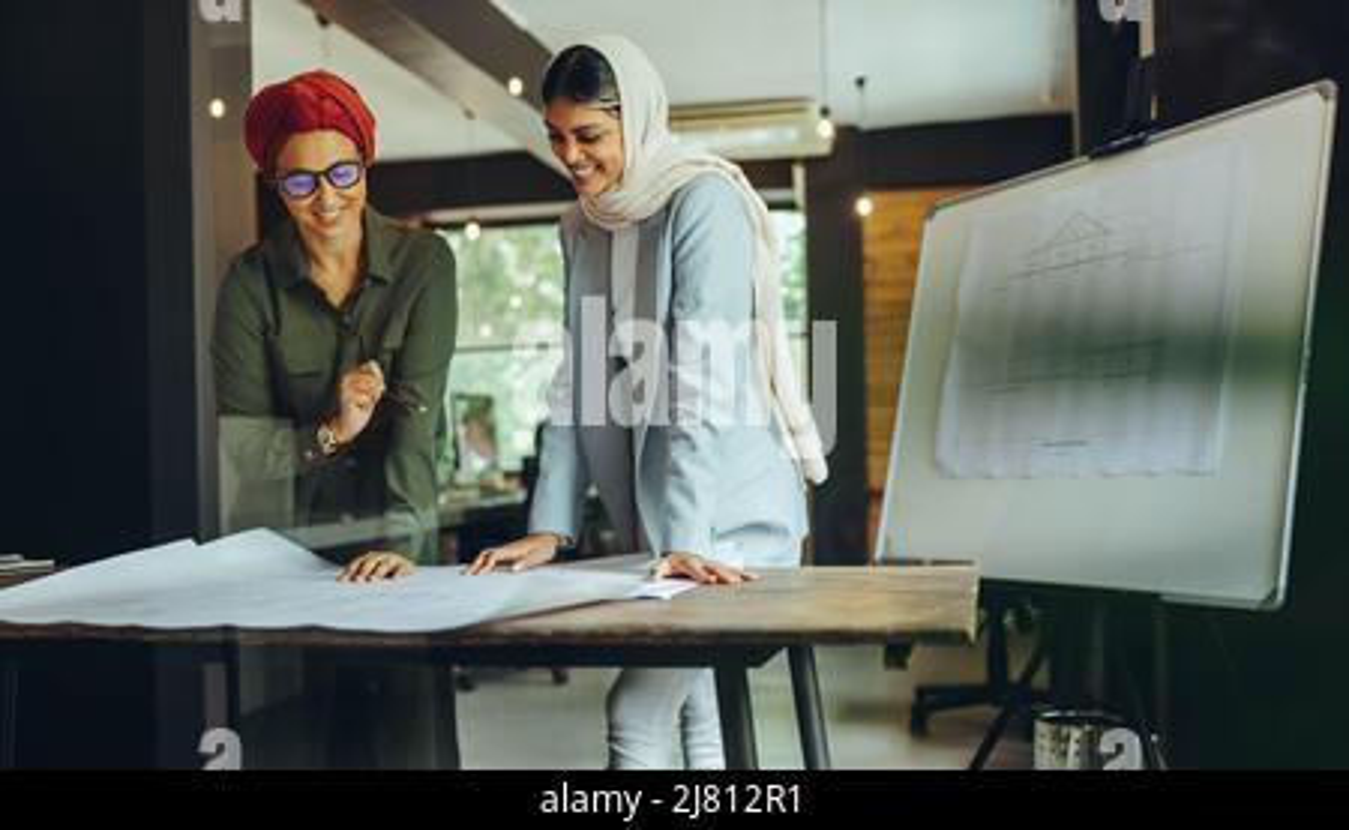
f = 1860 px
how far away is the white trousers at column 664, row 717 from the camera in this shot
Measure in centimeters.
274.1 centimeters.
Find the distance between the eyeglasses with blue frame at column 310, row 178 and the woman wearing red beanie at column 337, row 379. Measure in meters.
0.326 meters.
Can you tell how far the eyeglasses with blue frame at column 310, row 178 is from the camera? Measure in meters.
2.999 meters.
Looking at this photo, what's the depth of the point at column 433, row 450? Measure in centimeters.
302.0 centimeters.
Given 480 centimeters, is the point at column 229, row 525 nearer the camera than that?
Yes.
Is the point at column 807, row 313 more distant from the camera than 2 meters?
Yes.
